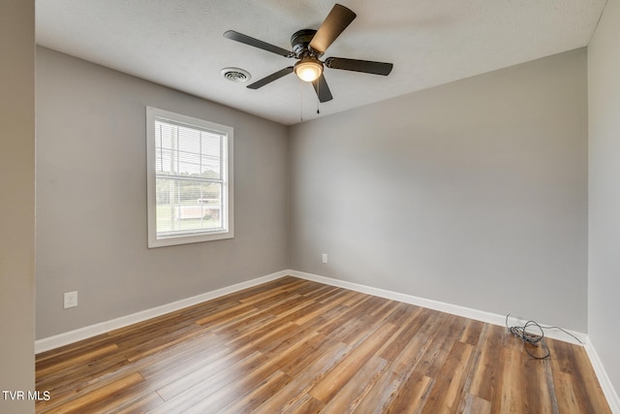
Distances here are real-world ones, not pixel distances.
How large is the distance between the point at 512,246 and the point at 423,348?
4.37 feet

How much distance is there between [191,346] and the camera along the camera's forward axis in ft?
7.32

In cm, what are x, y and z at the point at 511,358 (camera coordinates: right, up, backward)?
(160, -120, -206)

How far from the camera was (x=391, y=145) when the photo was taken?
3.31m

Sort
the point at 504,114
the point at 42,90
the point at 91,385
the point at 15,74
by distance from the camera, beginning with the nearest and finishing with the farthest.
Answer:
the point at 15,74, the point at 91,385, the point at 42,90, the point at 504,114

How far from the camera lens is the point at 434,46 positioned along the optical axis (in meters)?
2.18

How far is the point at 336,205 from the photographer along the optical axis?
3852 mm

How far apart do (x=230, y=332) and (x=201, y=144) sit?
2.22 metres

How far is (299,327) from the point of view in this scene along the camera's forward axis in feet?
8.45

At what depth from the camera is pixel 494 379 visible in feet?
5.96

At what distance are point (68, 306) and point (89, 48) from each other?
223 centimetres

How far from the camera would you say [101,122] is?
2477 mm

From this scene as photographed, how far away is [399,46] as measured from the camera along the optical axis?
2189mm

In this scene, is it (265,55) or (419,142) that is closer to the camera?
(265,55)

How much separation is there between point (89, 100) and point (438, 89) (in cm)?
354

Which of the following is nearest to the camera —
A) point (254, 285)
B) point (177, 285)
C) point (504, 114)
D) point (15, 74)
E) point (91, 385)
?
point (15, 74)

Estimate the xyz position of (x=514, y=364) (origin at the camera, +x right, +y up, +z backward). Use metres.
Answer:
(1.57, -1.20, -1.99)

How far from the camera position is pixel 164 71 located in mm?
2574

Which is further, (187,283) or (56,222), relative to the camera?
(187,283)

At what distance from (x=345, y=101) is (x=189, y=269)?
2.86 metres

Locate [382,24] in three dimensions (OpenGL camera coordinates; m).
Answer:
(0.54, 1.36, -1.94)

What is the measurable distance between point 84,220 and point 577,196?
4.37 m

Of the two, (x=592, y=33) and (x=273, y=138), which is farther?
(x=273, y=138)
